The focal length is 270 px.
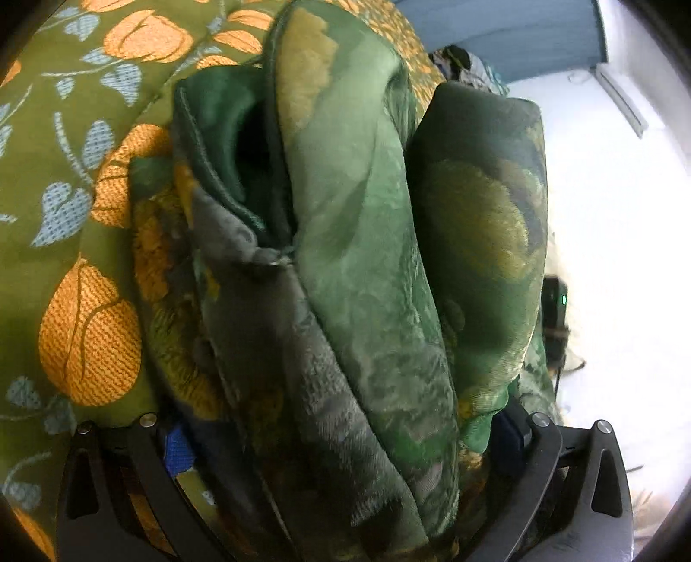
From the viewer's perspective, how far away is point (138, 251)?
0.067 m

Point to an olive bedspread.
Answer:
(74, 173)

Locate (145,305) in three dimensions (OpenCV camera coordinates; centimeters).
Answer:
(-6.1, 0.6, 6.7)

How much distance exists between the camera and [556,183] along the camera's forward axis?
126.2 centimetres

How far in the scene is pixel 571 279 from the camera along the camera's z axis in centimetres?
112.1

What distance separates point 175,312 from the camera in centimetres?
6.9

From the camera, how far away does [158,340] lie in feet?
0.222

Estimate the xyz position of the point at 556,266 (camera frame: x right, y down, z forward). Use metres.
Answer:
(1.231, -0.118, 1.169)

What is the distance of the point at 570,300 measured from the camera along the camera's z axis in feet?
3.609

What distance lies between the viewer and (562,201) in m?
1.221

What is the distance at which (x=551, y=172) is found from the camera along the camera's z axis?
1.296 meters
